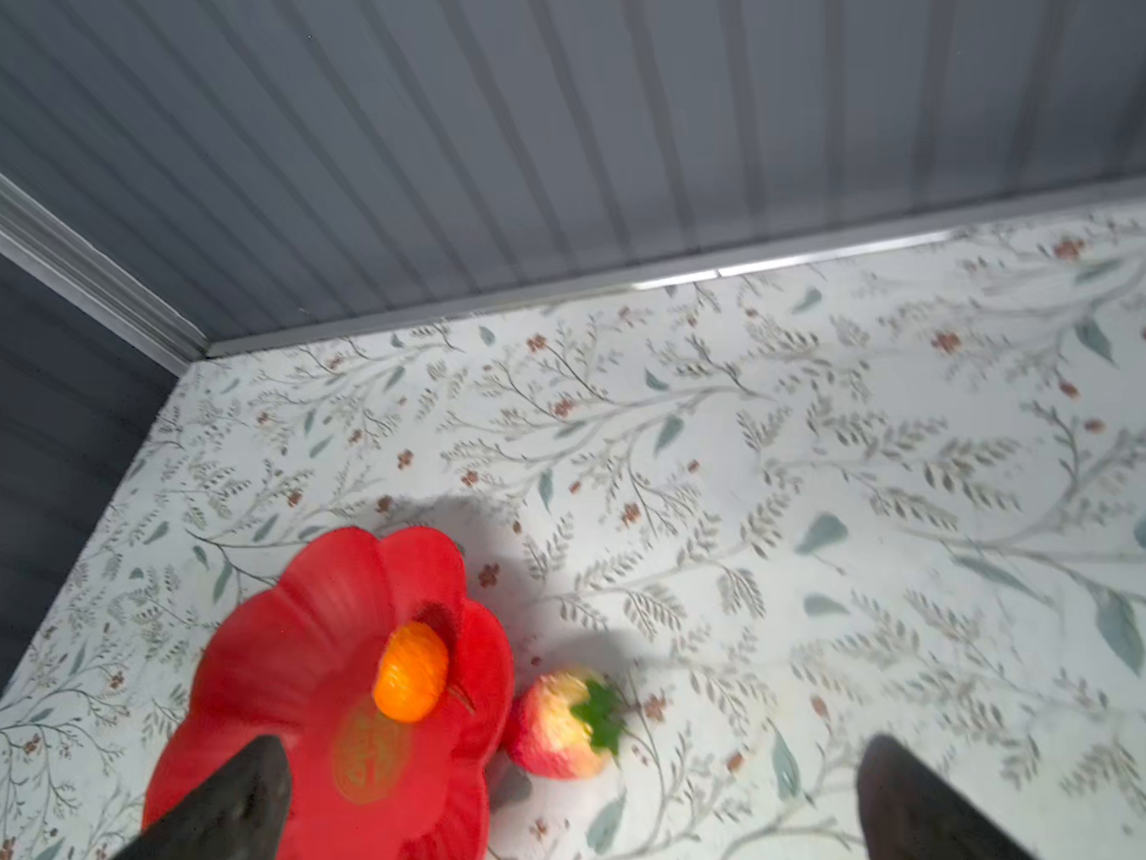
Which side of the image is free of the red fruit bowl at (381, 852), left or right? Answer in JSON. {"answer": "right"}
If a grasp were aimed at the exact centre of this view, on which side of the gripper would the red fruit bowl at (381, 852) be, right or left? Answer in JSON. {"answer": "left"}
